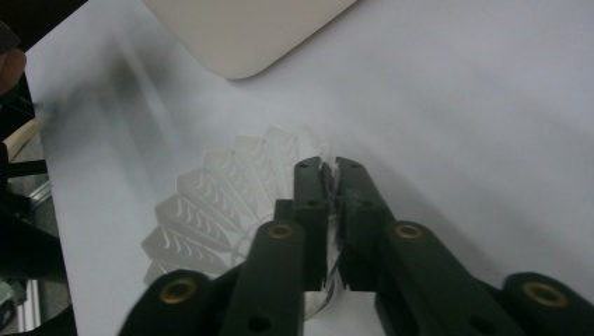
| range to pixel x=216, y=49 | 17.4 centimetres |
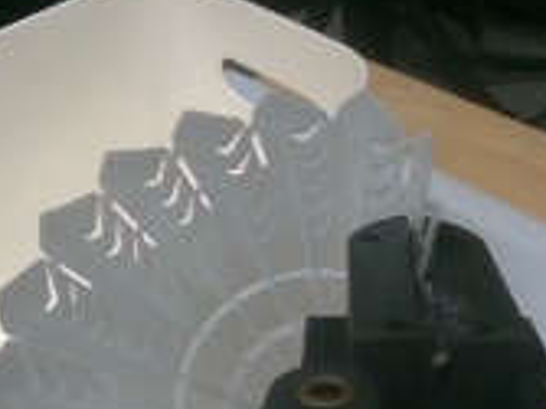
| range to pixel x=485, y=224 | 41.4 centimetres |
